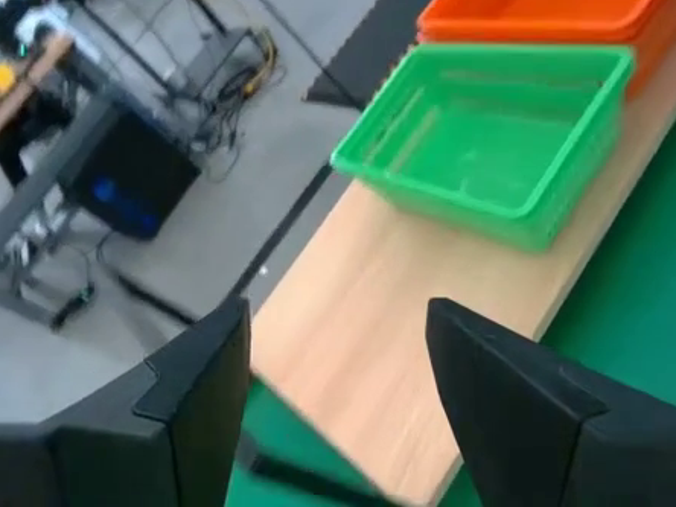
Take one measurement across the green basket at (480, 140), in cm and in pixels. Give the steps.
Physical span ≈ 15.0 cm
Edge pixels: (385, 84), (605, 158)
Span in pixels = √((605 − 385)² + (158 − 84)²) = 232 px
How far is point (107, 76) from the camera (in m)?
2.523
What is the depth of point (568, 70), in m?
0.289
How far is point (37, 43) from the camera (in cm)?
241.5
